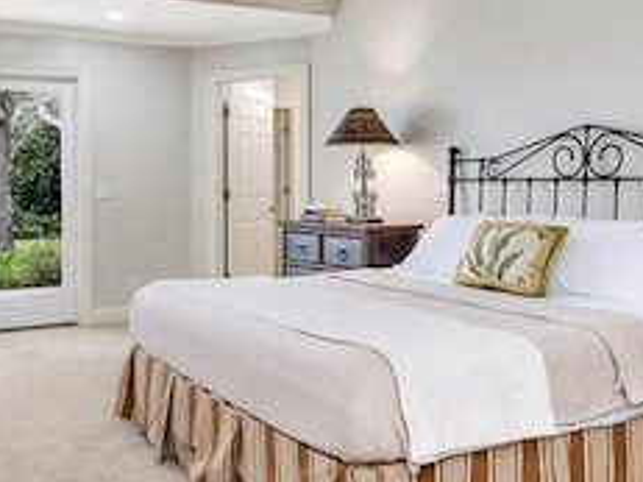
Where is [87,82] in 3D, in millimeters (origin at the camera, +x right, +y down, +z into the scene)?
(-1945, -1309, 6730)

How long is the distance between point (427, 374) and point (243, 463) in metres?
0.84

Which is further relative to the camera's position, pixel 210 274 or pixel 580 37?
pixel 210 274

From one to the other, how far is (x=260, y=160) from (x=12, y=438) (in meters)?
4.15

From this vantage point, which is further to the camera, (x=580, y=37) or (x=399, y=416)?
(x=580, y=37)

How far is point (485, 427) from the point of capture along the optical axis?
2498 mm

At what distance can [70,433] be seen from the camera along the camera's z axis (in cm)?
394

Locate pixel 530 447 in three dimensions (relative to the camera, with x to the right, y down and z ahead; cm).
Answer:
(64, 64, 266)

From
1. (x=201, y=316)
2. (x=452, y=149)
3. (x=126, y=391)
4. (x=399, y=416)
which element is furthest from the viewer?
(x=452, y=149)

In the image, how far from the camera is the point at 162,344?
11.5 ft

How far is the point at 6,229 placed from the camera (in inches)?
258

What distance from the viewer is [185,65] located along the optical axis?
7.20 meters

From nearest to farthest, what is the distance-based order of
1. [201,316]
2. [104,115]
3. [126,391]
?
[201,316] < [126,391] < [104,115]

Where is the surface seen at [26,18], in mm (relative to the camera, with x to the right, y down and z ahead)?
(-2216, -1663, 6050)

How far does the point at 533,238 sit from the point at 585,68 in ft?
3.80

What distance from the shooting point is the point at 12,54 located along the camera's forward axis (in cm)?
640

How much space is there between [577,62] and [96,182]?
4037 mm

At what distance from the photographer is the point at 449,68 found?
5.21 m

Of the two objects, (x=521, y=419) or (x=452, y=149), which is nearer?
(x=521, y=419)

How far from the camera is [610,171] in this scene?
4267 millimetres

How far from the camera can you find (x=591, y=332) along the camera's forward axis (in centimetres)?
287

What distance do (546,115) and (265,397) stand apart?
263 centimetres

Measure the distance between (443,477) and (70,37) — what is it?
532 centimetres
